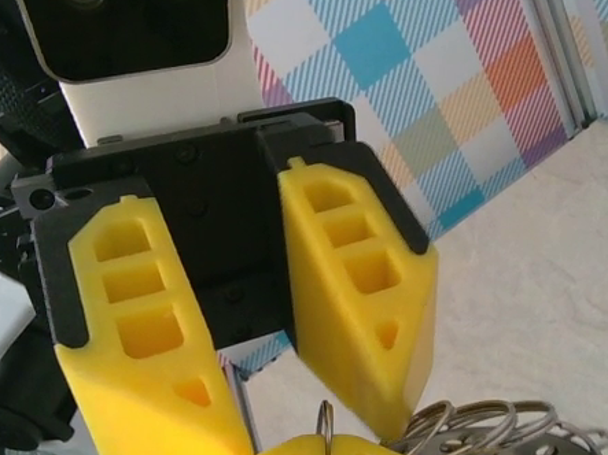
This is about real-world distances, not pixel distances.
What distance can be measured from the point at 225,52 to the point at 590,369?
57.6 centimetres

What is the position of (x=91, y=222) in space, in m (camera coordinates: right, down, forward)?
(-0.046, -0.001, 0.117)

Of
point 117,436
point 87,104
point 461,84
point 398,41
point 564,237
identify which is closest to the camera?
point 117,436

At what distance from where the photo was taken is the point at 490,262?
75.7 centimetres

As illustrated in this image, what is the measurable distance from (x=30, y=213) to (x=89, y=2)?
52 millimetres

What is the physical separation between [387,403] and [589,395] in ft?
1.825

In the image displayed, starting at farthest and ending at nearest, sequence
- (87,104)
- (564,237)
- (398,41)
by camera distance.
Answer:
(398,41), (564,237), (87,104)

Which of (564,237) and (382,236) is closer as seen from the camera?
(382,236)

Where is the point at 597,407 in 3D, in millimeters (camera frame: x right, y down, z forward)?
(304, 186, 534)

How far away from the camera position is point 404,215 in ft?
0.406

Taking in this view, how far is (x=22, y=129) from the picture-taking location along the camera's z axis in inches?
8.82

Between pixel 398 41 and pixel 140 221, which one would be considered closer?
pixel 140 221

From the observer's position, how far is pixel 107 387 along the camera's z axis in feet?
0.299

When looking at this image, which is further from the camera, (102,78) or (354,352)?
(102,78)

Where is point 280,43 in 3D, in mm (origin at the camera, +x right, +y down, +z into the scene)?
(-30, -242, 727)

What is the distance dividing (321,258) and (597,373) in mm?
564

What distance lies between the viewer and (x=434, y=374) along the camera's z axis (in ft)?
2.221

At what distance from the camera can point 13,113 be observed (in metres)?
0.216

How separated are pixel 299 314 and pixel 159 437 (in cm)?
5.8

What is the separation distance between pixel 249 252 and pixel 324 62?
2.092 ft

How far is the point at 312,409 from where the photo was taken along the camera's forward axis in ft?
2.479

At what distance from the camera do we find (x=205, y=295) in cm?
15.9

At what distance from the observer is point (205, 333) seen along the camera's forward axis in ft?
0.327
